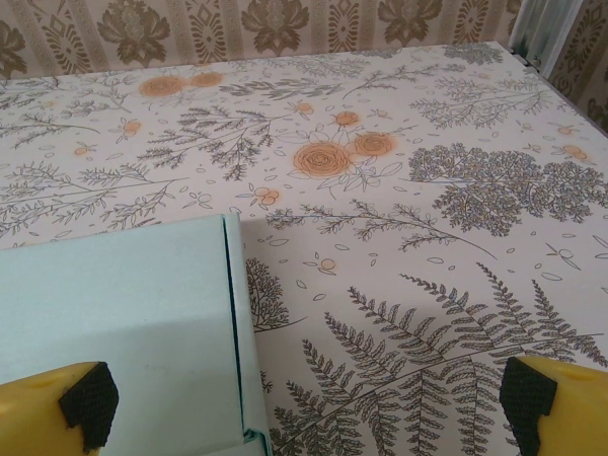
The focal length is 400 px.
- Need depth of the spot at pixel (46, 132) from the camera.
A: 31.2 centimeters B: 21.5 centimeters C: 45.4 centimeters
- A: 31.2 centimeters
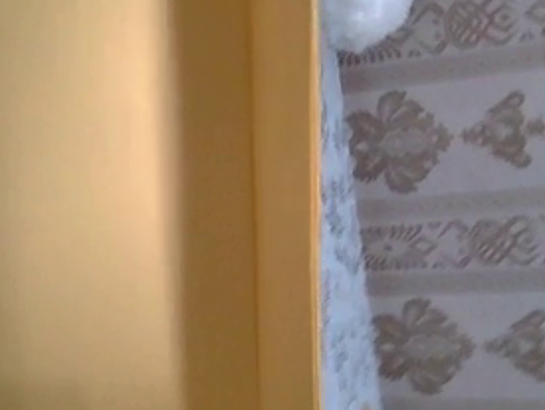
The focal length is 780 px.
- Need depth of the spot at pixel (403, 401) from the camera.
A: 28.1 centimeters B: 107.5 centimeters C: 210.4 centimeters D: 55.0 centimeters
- D: 55.0 centimeters
